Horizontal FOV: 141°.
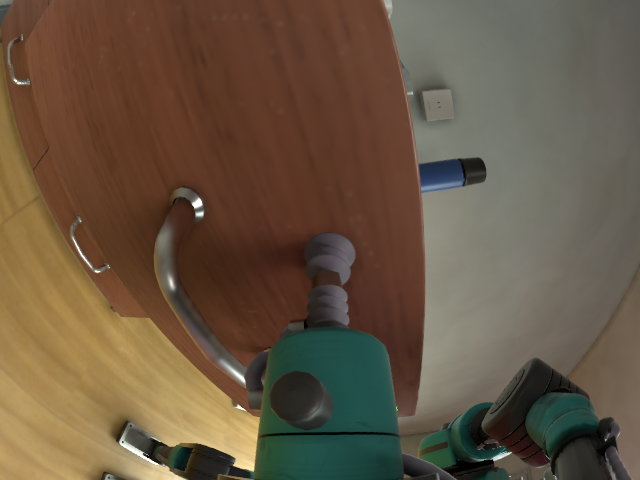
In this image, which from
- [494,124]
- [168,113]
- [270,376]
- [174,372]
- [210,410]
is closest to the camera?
[270,376]

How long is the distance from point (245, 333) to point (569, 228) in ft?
4.154

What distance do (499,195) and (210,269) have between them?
36.14 inches

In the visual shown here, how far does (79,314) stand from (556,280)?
1895 mm

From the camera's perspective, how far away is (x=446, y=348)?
4.005ft

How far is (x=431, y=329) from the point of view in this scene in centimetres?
113.4

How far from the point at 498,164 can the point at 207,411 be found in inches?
58.07

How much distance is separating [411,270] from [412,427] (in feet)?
9.458

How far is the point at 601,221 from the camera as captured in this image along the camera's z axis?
694 mm

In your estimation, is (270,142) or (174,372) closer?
(270,142)

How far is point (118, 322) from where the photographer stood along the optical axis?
0.620m

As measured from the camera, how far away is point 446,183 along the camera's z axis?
58.0 cm

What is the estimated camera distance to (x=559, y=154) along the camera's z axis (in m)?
0.607

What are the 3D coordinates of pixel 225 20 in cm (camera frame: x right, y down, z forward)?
(-3.6, -8.5, 7.0)

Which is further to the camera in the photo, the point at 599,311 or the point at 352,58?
the point at 599,311

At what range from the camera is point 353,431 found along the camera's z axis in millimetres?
46

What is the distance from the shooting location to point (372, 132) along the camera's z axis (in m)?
0.092

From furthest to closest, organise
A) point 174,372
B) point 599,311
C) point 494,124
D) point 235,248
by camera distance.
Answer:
point 599,311, point 174,372, point 494,124, point 235,248

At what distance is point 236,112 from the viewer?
0.092 metres

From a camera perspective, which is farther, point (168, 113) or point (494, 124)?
point (494, 124)

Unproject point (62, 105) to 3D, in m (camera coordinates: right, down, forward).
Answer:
(-0.158, -0.083, 0.087)

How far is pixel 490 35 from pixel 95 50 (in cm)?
87.0

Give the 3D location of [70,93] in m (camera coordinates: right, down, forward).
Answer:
(-0.146, -0.086, 0.083)
